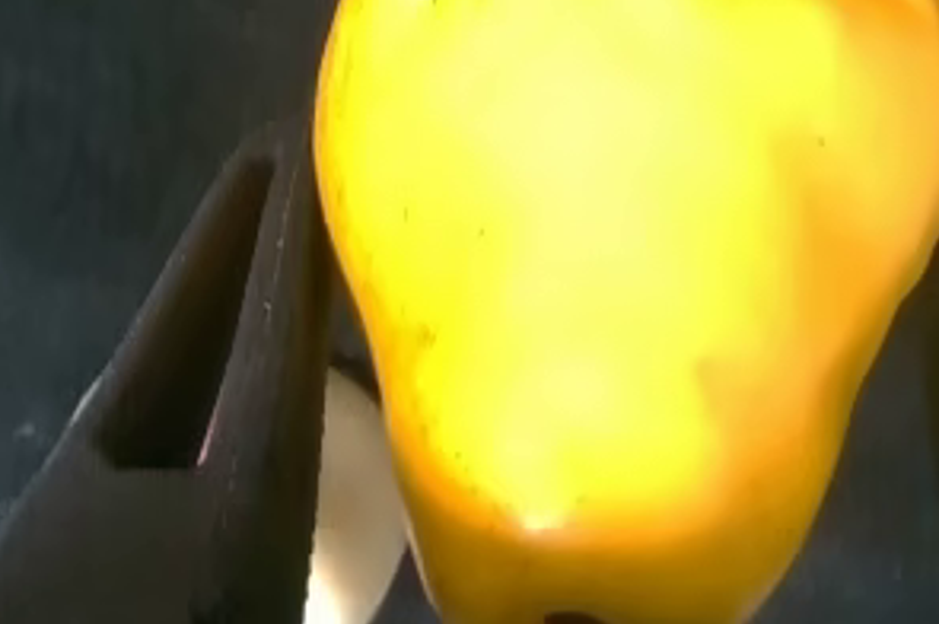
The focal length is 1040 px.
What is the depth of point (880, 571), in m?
0.187
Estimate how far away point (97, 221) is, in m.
0.150
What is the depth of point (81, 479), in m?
0.084
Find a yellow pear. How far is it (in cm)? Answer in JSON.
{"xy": [641, 138], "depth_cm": 8.8}
